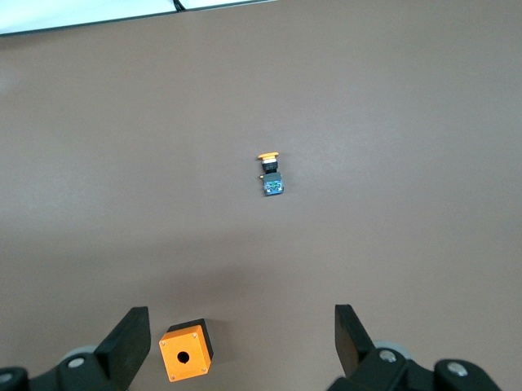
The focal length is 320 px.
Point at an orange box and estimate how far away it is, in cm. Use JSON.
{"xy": [185, 346], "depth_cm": 55.9}
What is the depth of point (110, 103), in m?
0.612
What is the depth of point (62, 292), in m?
0.625
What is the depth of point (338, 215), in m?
0.606
